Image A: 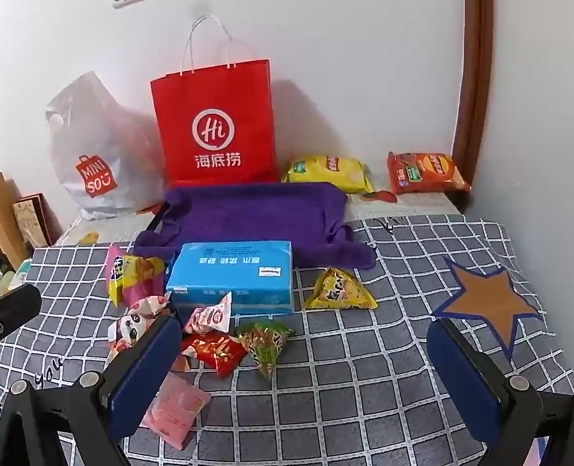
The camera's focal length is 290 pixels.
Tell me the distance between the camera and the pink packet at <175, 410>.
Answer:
23.5 cm.
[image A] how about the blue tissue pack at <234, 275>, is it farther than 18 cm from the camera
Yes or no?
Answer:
Yes.
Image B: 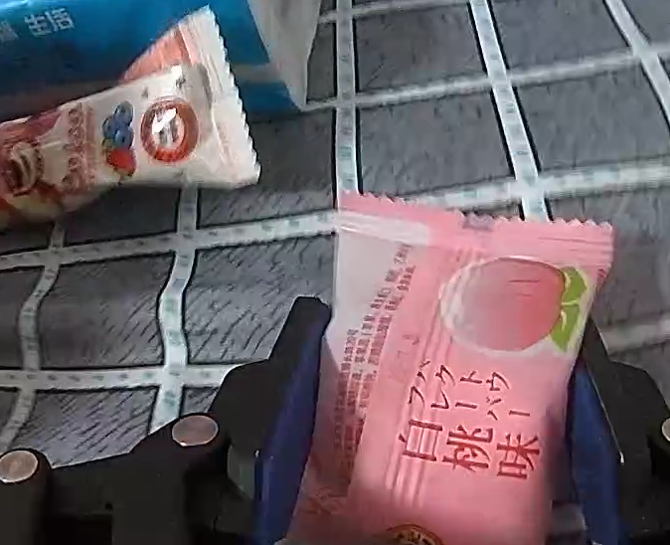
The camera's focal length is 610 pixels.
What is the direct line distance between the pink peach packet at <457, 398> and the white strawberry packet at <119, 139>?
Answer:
9.6 cm.
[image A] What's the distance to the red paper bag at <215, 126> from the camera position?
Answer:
51.4 cm.
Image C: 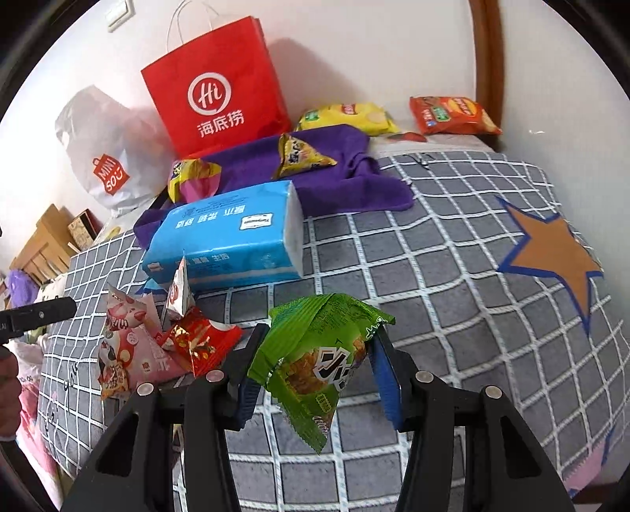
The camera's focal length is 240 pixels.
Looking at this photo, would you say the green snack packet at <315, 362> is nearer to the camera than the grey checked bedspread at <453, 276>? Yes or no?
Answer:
Yes.
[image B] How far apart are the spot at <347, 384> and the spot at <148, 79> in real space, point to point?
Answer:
8.4 cm.
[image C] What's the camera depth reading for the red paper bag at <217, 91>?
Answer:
30.5 cm.
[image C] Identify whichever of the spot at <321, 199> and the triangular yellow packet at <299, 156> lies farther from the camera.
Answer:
The triangular yellow packet at <299, 156>.
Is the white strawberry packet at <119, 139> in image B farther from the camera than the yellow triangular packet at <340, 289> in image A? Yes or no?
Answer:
No.
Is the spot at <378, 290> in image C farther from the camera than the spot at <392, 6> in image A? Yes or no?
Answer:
No.
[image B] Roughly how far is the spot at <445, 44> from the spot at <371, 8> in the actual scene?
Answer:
3.0 cm.
